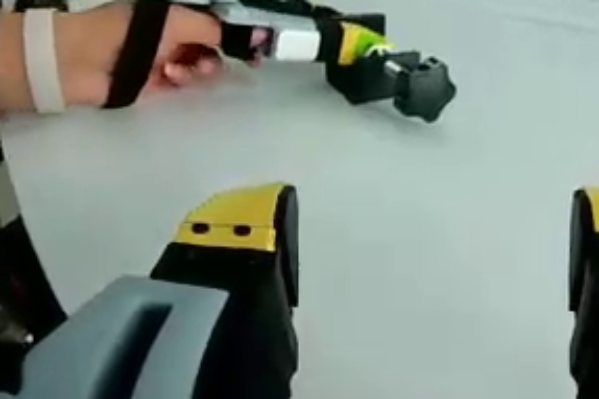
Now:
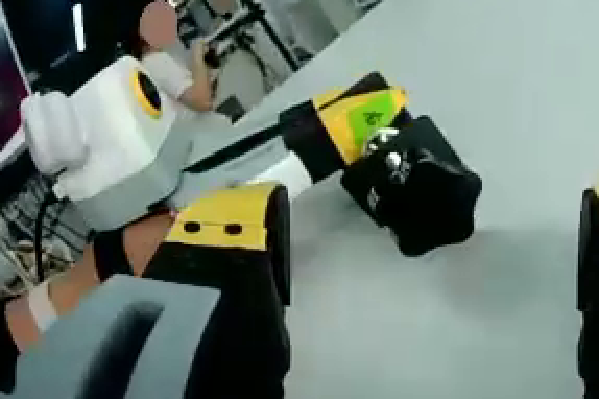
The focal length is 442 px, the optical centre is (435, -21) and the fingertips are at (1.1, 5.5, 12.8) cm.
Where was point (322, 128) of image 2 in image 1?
[341, 30]
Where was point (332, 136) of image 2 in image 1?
[344, 39]
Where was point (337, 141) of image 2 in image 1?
[344, 44]
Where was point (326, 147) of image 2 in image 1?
[337, 43]
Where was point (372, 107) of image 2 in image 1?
[374, 32]
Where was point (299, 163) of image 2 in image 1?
[316, 41]
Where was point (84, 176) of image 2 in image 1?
out of view
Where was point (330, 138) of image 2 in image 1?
[342, 40]
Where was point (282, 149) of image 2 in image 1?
[312, 26]
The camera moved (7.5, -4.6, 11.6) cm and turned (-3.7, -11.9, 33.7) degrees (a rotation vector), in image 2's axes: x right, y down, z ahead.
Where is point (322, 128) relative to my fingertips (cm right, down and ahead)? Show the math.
Same point in image 1: (341, 30)
Lens distortion: significant, but it mostly cancels in the depth
Without the rotation = (341, 30) rotated by (3.7, 11.9, -33.7) degrees = (464, 19)
Shift in x = 464 - 322 = 142 px
Pixels from centre = 464 - 435 = 29 px
Depth = (focal length * move right - pixels from centre * move ahead) / shift = (442 * 7.5 - 29 * 11.6) / 142 = (3315 - 336.4) / 142 = 2978.6 / 142 = 21.0 cm
Right of the camera ≈ -5.7 cm
Down from the camera ≈ 7.6 cm
Offset = (right, down, depth) - fingertips = (-5.7, 7.6, 21.0) - (1.1, 5.5, 12.8) = (-6.8, 2.1, 8.2) cm
Between the fingers? no
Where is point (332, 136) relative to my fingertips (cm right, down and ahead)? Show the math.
Same point in image 1: (344, 39)
Lens distortion: significant, but it mostly cancels in the depth
Without the rotation = (344, 39) rotated by (3.7, 11.9, -33.7) degrees = (472, 25)
Shift in x = 472 - 332 = 140 px
Pixels from centre = 472 - 435 = 37 px
Depth = (focal length * move right - pixels from centre * move ahead) / shift = (442 * 7.5 - 37 * 11.6) / 140 = (3315 - 429.2) / 140 = 2885.8 / 140 = 20.6 cm
Right of the camera ≈ -5.1 cm
Down from the camera ≈ 7.8 cm
Offset = (right, down, depth) - fingertips = (-5.1, 7.8, 20.6) - (1.1, 5.5, 12.8) = (-6.2, 2.3, 7.8) cm
Between the fingers? no
